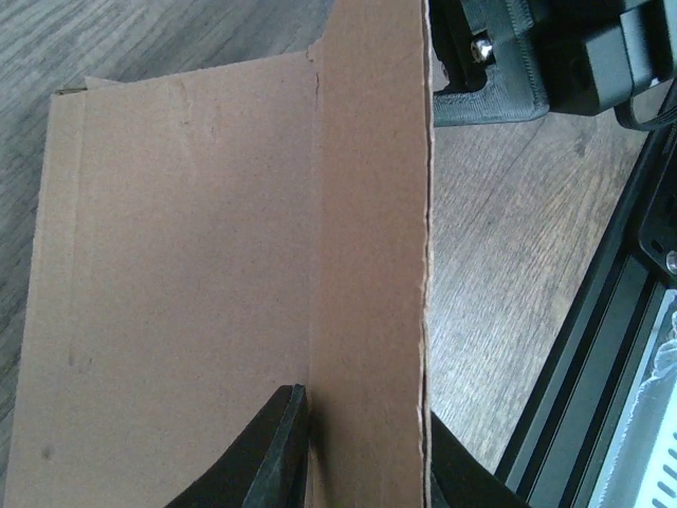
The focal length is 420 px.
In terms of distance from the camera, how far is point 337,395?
0.277ft

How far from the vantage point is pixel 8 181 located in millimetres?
166

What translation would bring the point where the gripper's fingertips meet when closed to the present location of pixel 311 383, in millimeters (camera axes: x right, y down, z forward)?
(-8, -4, 6)

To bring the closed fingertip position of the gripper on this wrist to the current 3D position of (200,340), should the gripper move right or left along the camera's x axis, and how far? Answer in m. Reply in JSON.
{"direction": "left", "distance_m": 0.040}

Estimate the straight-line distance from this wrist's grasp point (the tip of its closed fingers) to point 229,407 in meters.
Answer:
0.035

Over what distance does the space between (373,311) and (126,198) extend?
0.320 feet

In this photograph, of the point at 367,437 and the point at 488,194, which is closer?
the point at 367,437

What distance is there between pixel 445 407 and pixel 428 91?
19.1cm

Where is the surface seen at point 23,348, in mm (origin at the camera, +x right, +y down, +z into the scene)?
(-109, 31, 139)

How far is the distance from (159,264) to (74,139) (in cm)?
5.7

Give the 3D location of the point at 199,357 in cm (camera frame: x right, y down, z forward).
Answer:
(-4.0, 2.8, 11.5)

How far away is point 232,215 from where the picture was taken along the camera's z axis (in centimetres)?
11.7

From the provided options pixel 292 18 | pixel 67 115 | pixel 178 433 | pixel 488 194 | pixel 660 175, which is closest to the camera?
pixel 178 433

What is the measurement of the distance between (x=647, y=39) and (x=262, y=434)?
120mm

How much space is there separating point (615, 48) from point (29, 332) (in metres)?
0.191

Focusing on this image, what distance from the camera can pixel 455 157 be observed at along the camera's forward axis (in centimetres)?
24.0

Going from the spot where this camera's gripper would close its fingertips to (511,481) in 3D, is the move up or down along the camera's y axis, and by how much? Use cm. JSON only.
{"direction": "down", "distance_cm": 8.7}

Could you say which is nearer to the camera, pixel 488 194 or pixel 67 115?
pixel 67 115

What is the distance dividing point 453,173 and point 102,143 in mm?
177

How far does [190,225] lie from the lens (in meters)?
0.121

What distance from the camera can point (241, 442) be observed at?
0.065 meters

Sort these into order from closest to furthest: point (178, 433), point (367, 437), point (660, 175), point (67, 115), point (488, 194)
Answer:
point (367, 437)
point (178, 433)
point (67, 115)
point (488, 194)
point (660, 175)

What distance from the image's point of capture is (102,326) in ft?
0.422

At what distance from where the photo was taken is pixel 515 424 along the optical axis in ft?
0.755

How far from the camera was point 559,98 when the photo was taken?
11.5 cm

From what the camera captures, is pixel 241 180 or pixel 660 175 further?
pixel 660 175

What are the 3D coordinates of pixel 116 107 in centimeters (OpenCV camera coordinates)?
(-7.5, -5.0, 13.5)
